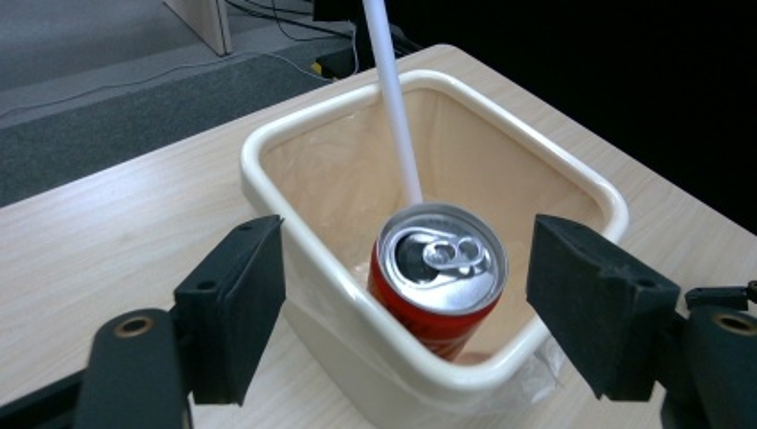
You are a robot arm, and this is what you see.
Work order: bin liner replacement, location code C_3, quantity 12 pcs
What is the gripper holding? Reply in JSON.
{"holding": null}
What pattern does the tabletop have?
The tabletop has a light wood-grain pattern.
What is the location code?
The location code is C_3.
i need the depth for the cream plastic bin located at (295,122)
A rough figure will do.
8in
Compute the depth of the red soda can located at (438,276) in camera coordinates. A rough figure will do.
6in
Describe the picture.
An open red drink can and a white stick or straw are in a cream plastic bin on a light wooden table, with black gripper fingers on either side.
Does the red soda can located at (438,276) stretch wider than 1in? Yes or no?
Yes
